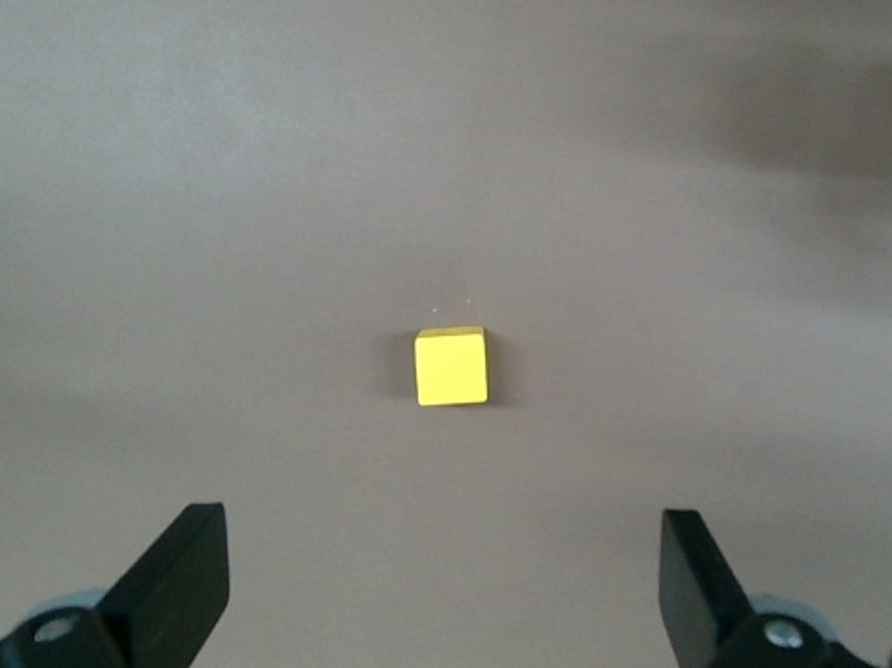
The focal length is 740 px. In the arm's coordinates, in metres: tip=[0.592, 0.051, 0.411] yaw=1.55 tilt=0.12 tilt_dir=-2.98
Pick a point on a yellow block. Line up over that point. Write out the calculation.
Yellow block: pixel (449, 355)
Going straight down, the gripper lands at: (492, 333)
Error right in the image ≈ -0.030 m
Error up in the image ≈ -0.010 m
Image right, in the arm's axes = (cos(yaw), sin(yaw)) = (cos(1.55), sin(1.55)) = (0.021, 1.000)
Image up, in the arm's axes = (-sin(yaw), cos(yaw)) = (-1.000, 0.021)
Move = error right × image right + error up × image up = -0.030 × (0.021, 1.000) + (-0.010) × (-1.000, 0.021) = (0.009, -0.030) m
New position = tip + move = (0.592, 0.051) + (0.009, -0.030) = (0.601, 0.021) m
Length of the move = √(0.009² + (-0.030)²) = 0.031 m
Already lined up (within 0.02 m)? 0.031 ≥ 0.02, so no
